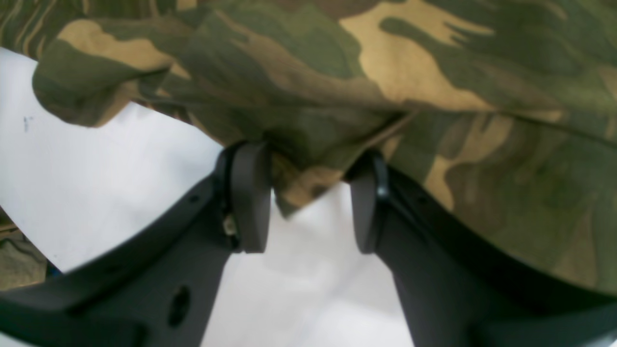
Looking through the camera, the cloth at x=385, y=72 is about 91 millimetres away.
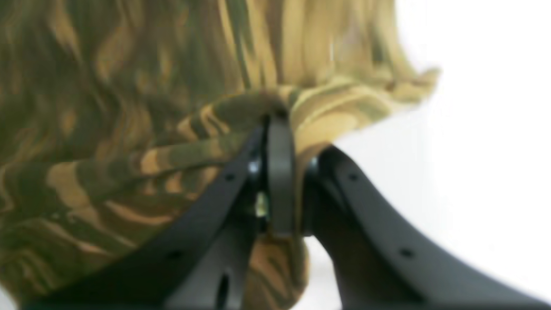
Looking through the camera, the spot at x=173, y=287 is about 51 millimetres away.
